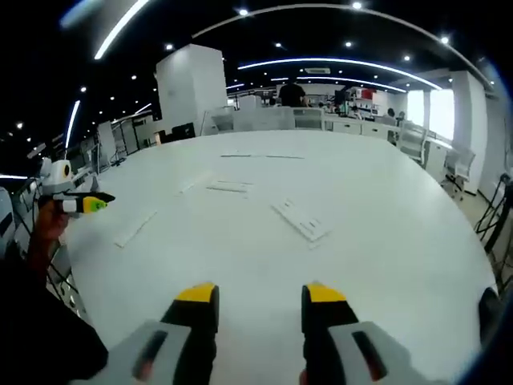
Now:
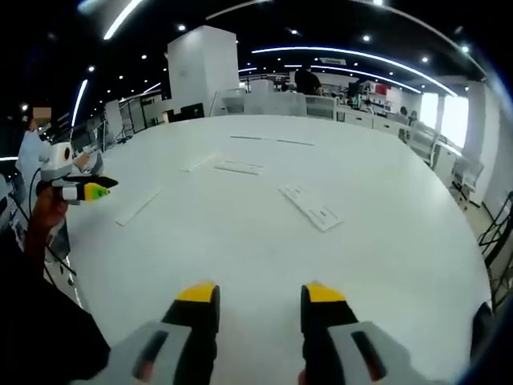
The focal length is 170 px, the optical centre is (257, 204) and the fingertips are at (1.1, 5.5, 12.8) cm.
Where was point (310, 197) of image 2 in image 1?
[298, 209]
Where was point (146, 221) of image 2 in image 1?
[143, 242]
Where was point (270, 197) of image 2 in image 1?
[261, 213]
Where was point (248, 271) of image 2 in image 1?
[244, 284]
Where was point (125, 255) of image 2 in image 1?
[125, 274]
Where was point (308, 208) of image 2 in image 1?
[298, 221]
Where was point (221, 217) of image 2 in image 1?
[215, 235]
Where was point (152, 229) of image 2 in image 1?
[150, 250]
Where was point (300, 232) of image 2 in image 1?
[291, 244]
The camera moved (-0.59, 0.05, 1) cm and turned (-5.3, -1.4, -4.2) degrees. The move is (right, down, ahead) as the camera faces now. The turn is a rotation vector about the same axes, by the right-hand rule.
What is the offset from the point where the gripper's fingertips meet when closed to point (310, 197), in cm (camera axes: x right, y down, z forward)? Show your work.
In image 1: (298, 209)
Lens distortion: small
Without the rotation = (298, 209) rotated by (5.3, 1.4, 4.2) degrees = (303, 196)
Disparity in x = 303 - 310 = -7 px, too small to triangulate
Estimated depth ≈ 24.4 cm
Right of the camera ≈ 7.8 cm
Down from the camera ≈ -1.0 cm
From the fingertips = (right, down, depth) - fingertips = (7.8, -1.0, 24.4) - (1.1, 5.5, 12.8) = (6.7, -6.5, 11.6) cm
Between the fingers? no
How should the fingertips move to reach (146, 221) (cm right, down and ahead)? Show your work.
In image 1: (143, 242)
Lens distortion: too large to triangulate
Estimated depth ≈ 21.7 cm
Right of the camera ≈ -17.0 cm
Down from the camera ≈ 2.6 cm
From the fingertips = (right, down, depth) - fingertips = (-17.0, 2.6, 21.7) - (1.1, 5.5, 12.8) = (-18.1, -2.9, 8.9) cm
Between the fingers? no
